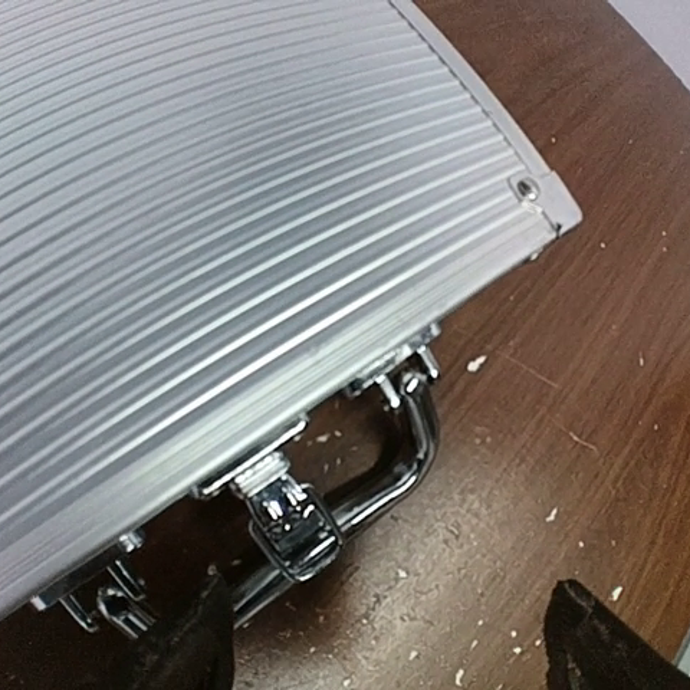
The estimated depth of the curved metal handle seen at (408, 439) from the camera is 5.5 in.
The straight-line distance between the gripper tips and the small chrome latch seen at (289, 525) is 1.3 in.
The side offset from the fingertips to the curved metal handle seen at (408, 439) works out to 0.2 in to the right.
